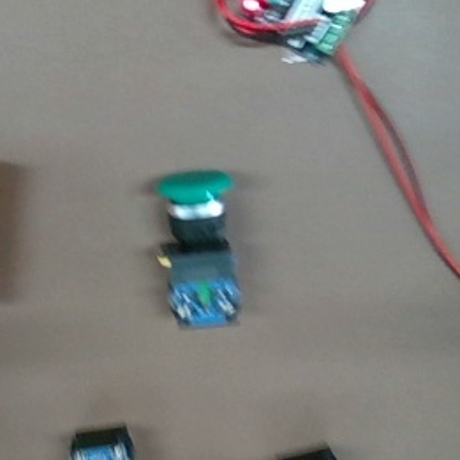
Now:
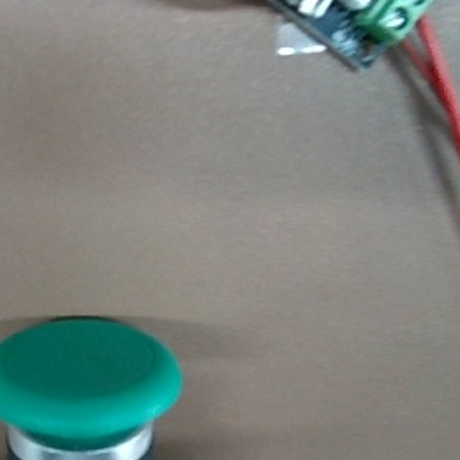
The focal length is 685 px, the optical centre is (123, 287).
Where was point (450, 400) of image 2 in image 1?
[373, 209]
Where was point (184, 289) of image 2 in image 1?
[251, 159]
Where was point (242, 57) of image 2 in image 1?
[271, 64]
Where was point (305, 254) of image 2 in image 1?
[302, 143]
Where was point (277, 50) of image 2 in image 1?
[284, 60]
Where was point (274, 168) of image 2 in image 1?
[286, 107]
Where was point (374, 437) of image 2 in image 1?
[340, 228]
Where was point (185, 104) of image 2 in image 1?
[250, 83]
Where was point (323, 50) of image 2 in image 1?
[303, 59]
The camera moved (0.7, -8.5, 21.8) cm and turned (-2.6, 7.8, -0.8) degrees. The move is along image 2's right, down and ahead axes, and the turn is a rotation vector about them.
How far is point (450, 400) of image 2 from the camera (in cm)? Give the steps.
Same point in image 1: (373, 209)
Lens distortion: small
Corrected for the turn = (373, 209) rotated by (2.6, -7.8, 0.8) degrees = (274, 184)
Shift in y = 184 - 400 = -216 px
Pixels from centre = 184 - 287 = -103 px
Depth = (focal length * move down - pixels from centre * move ahead) / shift = (685 * (-8.5) - (-103) * 21.8) / (-216) = (-5822.5 - (-2245.4)) / (-216) = -3577.1 / (-216) = 16.6 cm
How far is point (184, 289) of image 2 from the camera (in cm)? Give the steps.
Same point in image 1: (251, 159)
Lens distortion: small
Corrected for the turn = (251, 159) rotated by (2.6, -7.8, 0.8) degrees = (159, 130)
Shift in y = 130 - 289 = -159 px
Pixels from centre = 130 - 287 = -157 px
Depth = (focal length * move down - pixels from centre * move ahead) / shift = (685 * (-8.5) - (-157) * 21.8) / (-159) = (-5822.5 - (-3422.6)) / (-159) = -2399.9 / (-159) = 15.1 cm
